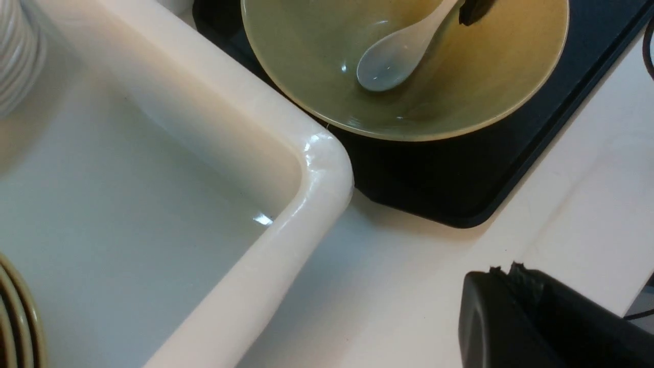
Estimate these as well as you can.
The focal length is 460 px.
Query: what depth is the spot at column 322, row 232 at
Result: 20.2 cm.
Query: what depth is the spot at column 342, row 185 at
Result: 20.7 cm.
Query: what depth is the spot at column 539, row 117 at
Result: 36.1 cm.
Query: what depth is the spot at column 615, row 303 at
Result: 32.2 cm.
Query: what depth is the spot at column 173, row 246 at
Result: 34.4 cm.
